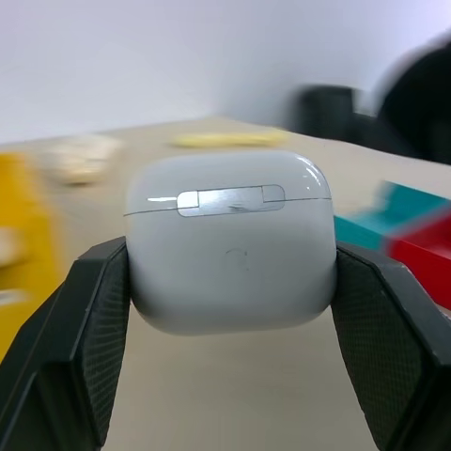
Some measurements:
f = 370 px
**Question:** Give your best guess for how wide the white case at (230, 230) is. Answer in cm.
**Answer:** 5.0

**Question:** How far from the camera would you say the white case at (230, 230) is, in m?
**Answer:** 0.088

